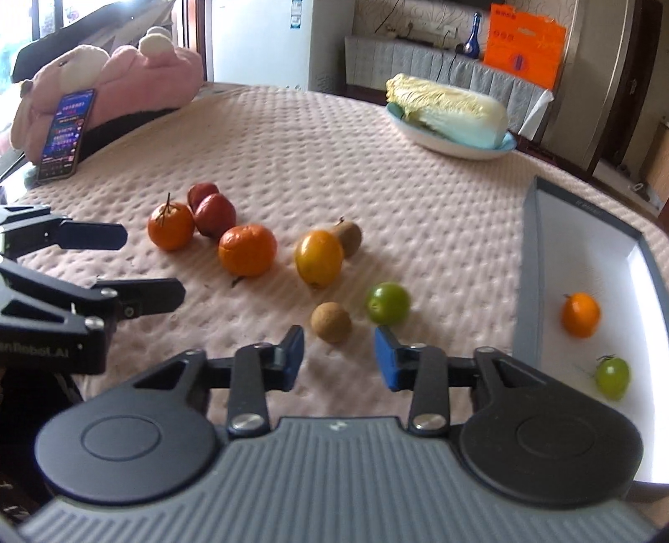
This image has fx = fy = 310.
1. Estimate depth: the surface at <212, 31>. [millimetres]
1595 mm.
2. i need the depth for the surface at <568, 104>
[millimetres]
1392 mm.
3. Which of these is closer to the viewer: the surface at <437, 175> or the surface at <228, 106>?
The surface at <437, 175>.
4. Could you estimate how far the surface at <354, 269> is from the camera in millimetres?
224 mm.
